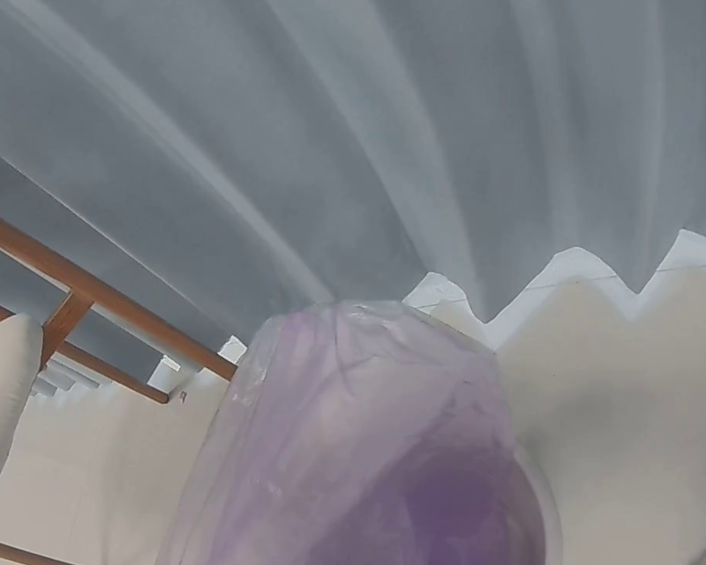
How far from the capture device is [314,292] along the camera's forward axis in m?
0.566

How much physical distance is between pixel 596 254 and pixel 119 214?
0.620 meters

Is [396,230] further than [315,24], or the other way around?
[396,230]

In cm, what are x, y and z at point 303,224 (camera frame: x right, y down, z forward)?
(-5.7, -7.0, 49.2)

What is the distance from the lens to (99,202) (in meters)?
0.441

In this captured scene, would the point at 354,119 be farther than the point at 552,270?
No

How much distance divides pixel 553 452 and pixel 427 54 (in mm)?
433

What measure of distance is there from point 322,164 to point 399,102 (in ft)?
0.522

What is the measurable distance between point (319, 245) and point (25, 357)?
1.199ft

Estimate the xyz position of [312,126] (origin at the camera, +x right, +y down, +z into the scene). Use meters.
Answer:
(-0.039, -0.171, 0.445)

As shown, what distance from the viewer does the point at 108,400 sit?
36.65 inches

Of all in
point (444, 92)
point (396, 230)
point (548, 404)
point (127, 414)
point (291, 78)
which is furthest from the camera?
point (127, 414)

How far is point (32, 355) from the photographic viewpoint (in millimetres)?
326

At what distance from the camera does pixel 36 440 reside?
1.017 meters

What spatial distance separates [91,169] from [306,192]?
0.850 ft

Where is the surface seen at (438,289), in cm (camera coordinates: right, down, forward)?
(13.7, 0.8, 66.0)

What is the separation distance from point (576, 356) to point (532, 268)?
0.128 m

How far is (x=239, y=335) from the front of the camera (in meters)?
0.643

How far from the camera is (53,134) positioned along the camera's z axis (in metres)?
0.384

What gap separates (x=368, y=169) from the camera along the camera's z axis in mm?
509

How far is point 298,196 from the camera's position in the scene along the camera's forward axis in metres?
0.473

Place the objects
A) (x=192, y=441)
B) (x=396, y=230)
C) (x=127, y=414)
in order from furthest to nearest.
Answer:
(x=127, y=414) > (x=192, y=441) > (x=396, y=230)

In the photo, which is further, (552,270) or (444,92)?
(552,270)
